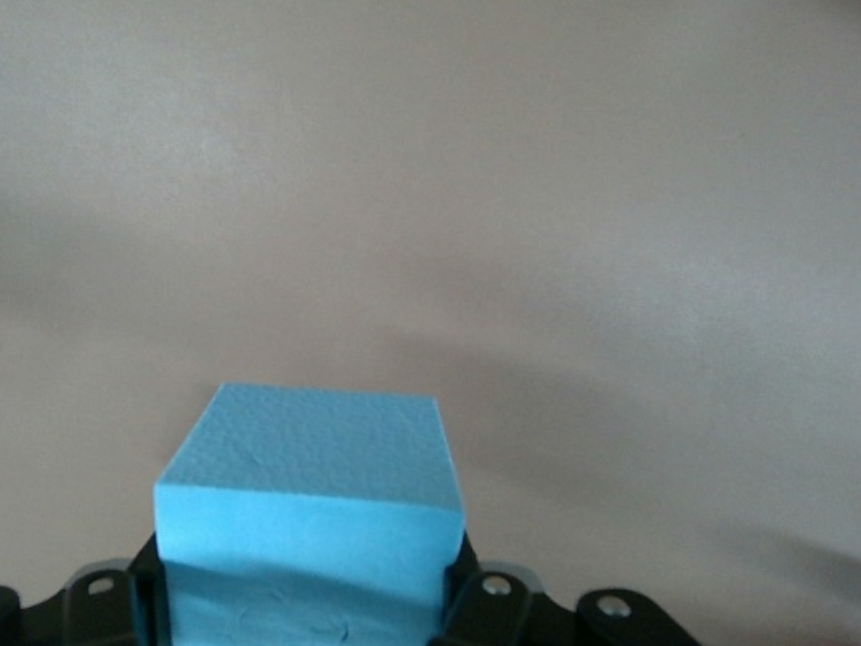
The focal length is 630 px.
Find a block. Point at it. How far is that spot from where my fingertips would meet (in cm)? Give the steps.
Where the fingertips would meet: at (314, 549), depth ≈ 16.4 cm
Block: at (310, 523), depth ≈ 11.5 cm
Ahead = object depth - fingertip depth = 11.5 - 16.4 = -4.9 cm
Right of the fingertips ≈ 0.2 cm
Down from the fingertips ≈ -2.3 cm
Straight-line distance = √(ahead² + right² + down²) = √((-4.9)² + 0.2² + (-2.3)²) = 5.4 cm
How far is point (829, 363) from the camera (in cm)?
39.6
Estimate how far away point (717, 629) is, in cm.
42.9
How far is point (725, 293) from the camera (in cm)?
38.9
